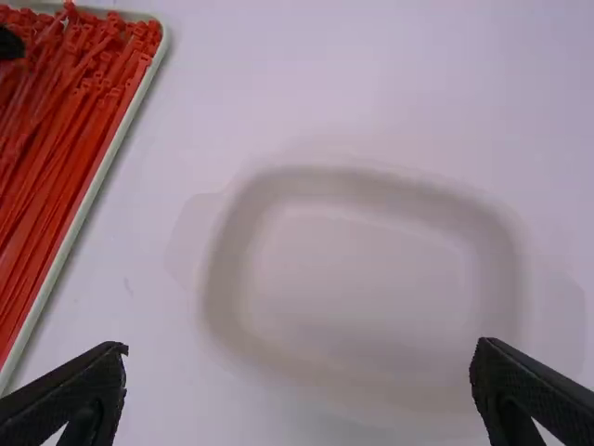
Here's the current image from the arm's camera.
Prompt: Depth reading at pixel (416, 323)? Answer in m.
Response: 0.233 m

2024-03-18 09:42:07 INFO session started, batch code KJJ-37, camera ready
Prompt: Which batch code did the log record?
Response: KJJ-37

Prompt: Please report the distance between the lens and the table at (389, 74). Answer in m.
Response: 0.302 m

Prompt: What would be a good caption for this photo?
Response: A gripper's view of a pale work surface beside a tray of red strips.

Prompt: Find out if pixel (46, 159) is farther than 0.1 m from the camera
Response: yes

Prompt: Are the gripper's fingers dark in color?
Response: Yes, they're black.

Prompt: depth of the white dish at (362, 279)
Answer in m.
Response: 0.247 m

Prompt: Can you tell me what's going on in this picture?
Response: Two dark gripper fingers reach in over a pale surface, with a blurry whitish dish-like shape in the middle and a light-rimmed tray of thin red strips at the upper left.

